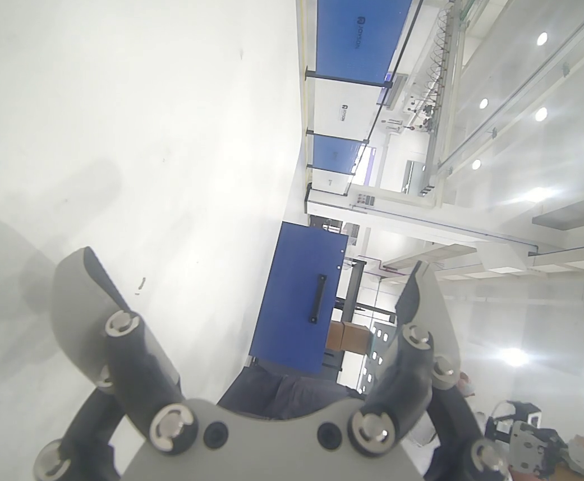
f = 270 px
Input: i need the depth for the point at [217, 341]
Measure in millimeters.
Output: 363 mm.
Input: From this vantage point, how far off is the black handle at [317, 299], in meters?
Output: 0.756 m.
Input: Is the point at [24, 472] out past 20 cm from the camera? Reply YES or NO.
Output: NO.
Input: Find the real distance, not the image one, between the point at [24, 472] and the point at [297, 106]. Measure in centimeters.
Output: 60.2 cm.
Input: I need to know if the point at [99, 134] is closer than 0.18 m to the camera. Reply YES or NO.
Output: YES.
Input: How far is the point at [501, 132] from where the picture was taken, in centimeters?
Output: 526.2 cm.
